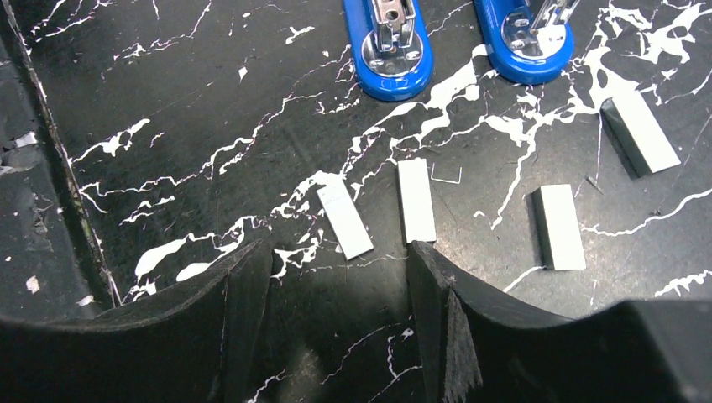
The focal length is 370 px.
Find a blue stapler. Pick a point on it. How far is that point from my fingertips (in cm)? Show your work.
Where the fingertips would meet: at (337, 248), depth ~ 14.9 cm
Blue stapler: at (391, 52), depth ~ 16.6 cm
Forward = object depth - fingertip depth = 16.6 - 14.9 = 1.7 cm
Right of the fingertips ~ 2.4 cm
Down from the fingertips ~ -8.7 cm
Total distance = sqrt(forward**2 + right**2 + down**2) = sqrt(1.7**2 + 2.4**2 + (-8.7)**2) = 9.2 cm
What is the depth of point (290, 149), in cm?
17.0
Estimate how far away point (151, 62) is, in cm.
18.9
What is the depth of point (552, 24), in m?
0.152
